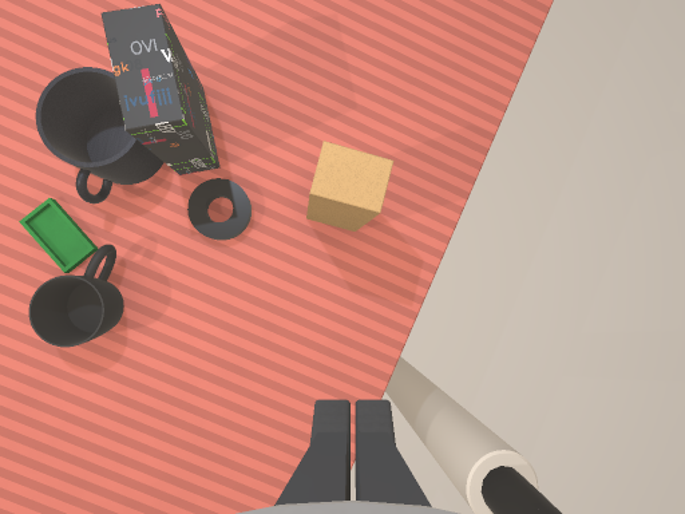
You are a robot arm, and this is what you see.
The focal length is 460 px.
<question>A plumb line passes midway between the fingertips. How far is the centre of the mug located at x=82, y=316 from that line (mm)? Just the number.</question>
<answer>246</answer>
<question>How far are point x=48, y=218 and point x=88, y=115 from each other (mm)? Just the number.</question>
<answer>126</answer>
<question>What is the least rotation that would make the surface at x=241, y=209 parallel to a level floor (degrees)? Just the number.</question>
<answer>1</answer>
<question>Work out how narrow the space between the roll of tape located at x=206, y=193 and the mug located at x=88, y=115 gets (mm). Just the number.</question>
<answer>51</answer>
